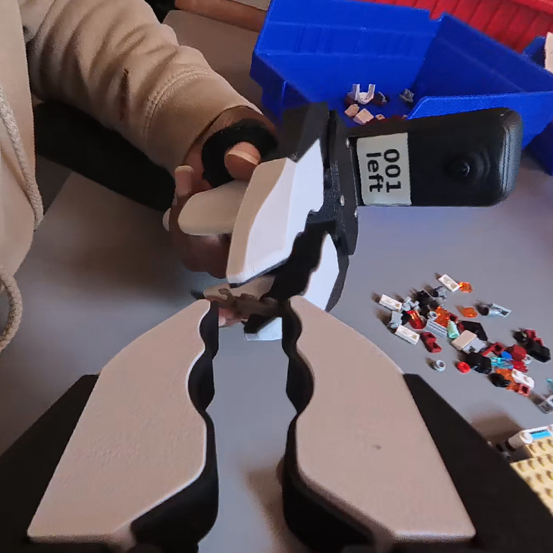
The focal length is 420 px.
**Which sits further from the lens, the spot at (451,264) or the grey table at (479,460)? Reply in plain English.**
The spot at (451,264) is deeper.

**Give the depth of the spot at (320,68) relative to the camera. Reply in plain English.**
I'd say 53.9 centimeters.

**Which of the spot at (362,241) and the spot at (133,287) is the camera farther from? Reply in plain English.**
I'd go with the spot at (362,241).

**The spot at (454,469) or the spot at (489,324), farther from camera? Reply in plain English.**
The spot at (489,324) is the more distant one.

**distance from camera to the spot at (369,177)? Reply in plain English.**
25.7 centimeters, roughly.

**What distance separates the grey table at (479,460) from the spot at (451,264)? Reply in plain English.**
About 33.9 centimeters.

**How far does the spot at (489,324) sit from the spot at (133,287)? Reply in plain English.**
I get 27.6 centimeters.

